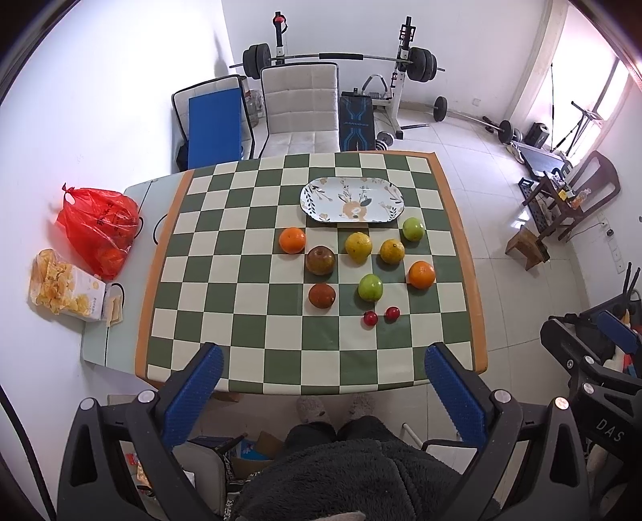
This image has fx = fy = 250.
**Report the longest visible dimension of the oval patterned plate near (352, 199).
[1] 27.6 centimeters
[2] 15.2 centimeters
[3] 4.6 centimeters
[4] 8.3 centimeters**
1

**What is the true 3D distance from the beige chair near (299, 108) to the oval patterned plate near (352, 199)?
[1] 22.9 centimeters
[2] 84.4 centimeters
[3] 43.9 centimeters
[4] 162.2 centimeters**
2

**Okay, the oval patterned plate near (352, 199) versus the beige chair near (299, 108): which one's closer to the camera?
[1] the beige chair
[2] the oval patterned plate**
2

